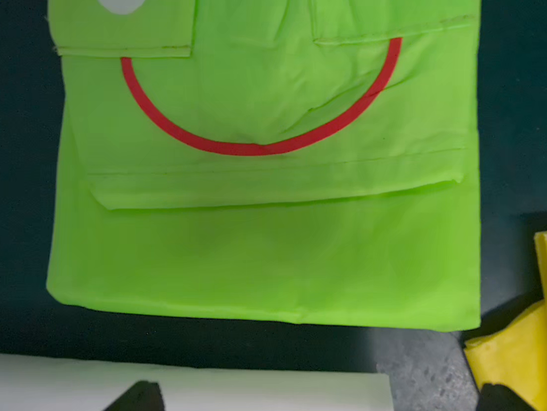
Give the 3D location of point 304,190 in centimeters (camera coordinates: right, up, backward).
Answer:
(1.6, 0.7, -16.4)

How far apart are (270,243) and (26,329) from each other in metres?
0.156

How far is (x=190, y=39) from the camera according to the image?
0.178 metres

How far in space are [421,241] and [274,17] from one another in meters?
0.126

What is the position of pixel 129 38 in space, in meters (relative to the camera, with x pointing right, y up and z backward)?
(-0.071, 0.079, -0.184)

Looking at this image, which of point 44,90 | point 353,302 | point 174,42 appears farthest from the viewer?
point 44,90

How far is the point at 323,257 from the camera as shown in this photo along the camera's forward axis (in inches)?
6.42

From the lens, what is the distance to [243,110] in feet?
0.565

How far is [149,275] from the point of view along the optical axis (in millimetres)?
184

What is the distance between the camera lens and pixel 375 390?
0.463 ft

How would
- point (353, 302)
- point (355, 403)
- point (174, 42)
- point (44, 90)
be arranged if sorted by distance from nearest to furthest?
point (355, 403) < point (353, 302) < point (174, 42) < point (44, 90)

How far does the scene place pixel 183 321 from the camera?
197 mm

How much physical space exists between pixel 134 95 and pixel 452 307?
0.613ft

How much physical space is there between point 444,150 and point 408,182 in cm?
2.2

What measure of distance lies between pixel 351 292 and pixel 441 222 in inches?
2.14

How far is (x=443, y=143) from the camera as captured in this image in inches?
5.88

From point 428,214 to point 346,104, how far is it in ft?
0.209

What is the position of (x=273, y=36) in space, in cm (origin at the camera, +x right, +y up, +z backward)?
(0.1, 7.8, -17.0)

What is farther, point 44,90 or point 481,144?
point 44,90

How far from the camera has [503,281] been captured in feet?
0.539

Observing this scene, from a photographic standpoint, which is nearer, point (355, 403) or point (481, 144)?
point (355, 403)

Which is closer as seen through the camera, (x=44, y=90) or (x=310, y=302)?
(x=310, y=302)

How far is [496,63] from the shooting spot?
165 millimetres
